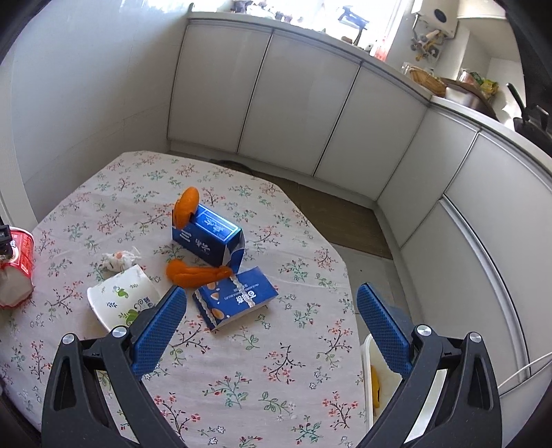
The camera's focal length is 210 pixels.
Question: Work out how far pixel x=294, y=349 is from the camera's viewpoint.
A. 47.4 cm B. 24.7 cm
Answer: B

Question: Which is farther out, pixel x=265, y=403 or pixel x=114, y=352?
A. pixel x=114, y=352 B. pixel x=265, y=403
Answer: B

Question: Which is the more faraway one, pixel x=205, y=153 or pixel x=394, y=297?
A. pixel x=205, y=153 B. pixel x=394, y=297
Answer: A

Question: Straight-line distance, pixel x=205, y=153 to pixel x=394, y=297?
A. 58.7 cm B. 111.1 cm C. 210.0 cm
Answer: B

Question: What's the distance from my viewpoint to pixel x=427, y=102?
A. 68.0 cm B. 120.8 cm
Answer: A

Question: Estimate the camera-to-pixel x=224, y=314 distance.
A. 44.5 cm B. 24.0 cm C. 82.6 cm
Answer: B

